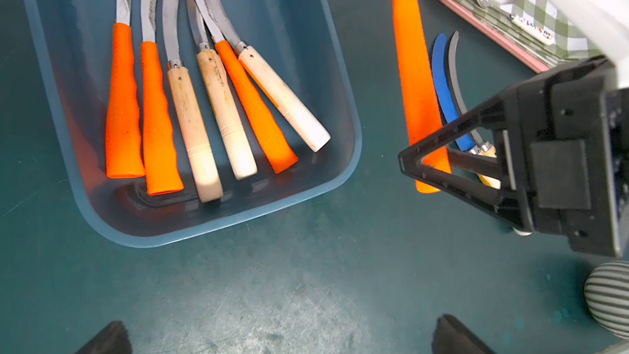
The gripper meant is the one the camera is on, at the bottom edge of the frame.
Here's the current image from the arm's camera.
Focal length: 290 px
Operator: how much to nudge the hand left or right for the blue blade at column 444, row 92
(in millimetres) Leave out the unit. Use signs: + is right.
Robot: 242
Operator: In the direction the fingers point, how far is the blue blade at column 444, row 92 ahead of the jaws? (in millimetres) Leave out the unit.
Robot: 354
